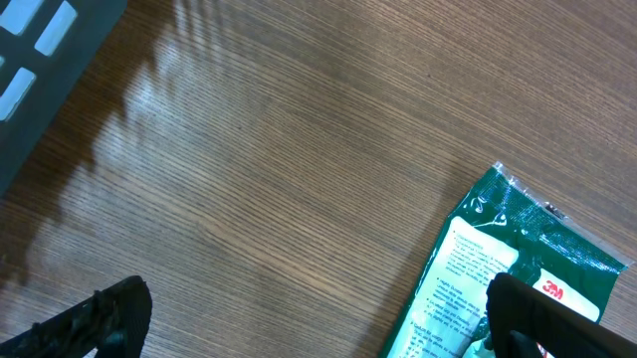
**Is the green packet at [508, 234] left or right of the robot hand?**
right

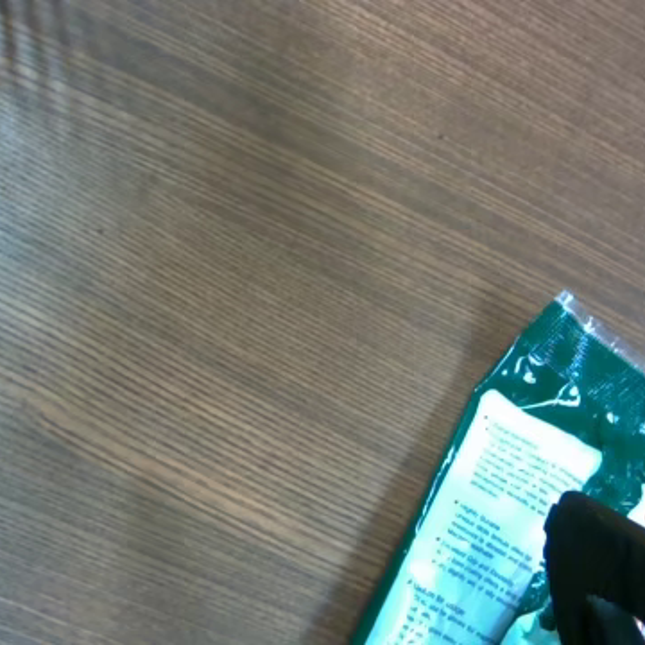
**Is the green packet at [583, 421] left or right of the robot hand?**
right

